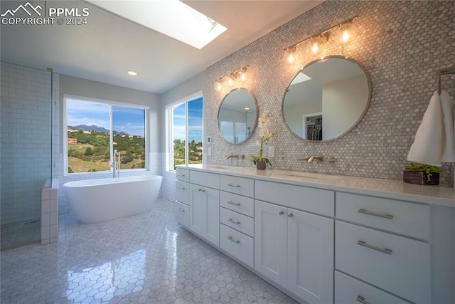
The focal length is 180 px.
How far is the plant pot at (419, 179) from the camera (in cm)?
112.5
